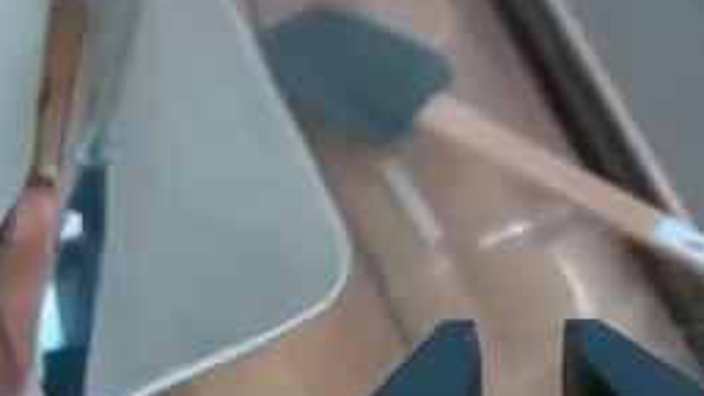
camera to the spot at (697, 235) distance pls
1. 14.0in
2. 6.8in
1
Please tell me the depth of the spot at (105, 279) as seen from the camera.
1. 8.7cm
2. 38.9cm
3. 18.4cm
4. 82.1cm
2
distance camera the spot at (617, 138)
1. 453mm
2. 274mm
1
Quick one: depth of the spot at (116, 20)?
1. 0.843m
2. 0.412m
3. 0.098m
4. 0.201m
2
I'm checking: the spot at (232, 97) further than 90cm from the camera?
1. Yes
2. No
2
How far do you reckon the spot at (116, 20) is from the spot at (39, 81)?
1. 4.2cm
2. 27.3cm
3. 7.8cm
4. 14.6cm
1
